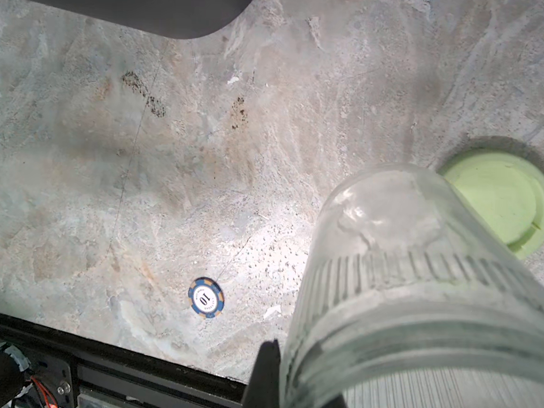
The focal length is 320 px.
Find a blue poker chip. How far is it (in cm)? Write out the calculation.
Pixel: (204, 293)
Edge pixels: (194, 280), (216, 315)
Apparent span = sqrt((216 - 194)**2 + (315 - 280)**2) = 41 px
True span ~ 4.0 cm
Distance from the camera = focal length * true span / apparent span = 320 * 4.0 / 41 = 31.2 cm
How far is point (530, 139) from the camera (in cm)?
22.6
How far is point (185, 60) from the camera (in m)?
0.29
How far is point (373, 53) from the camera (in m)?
0.24
